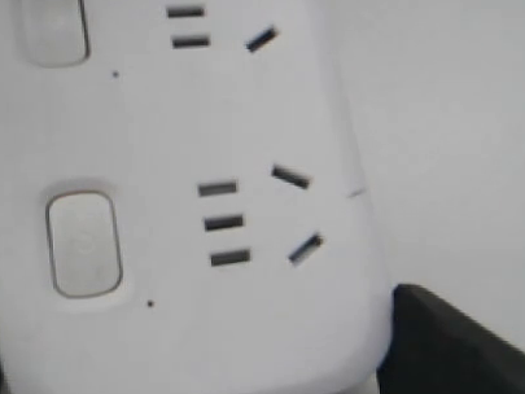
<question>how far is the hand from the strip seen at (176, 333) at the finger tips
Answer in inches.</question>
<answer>1.0</answer>
